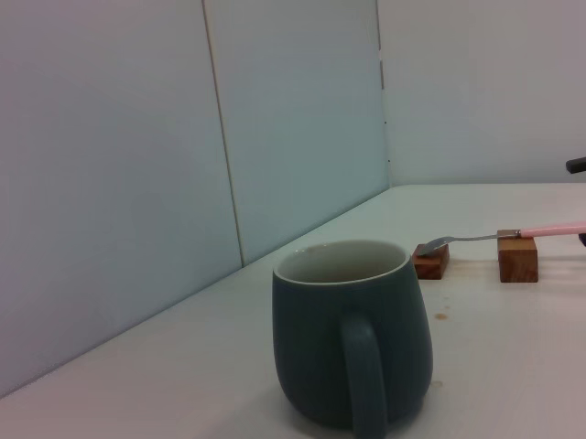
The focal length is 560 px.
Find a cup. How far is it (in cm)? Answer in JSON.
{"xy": [352, 340], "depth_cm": 26.1}
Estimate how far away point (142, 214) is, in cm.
49.5
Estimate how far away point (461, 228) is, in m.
0.635
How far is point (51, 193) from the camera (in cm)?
42.5
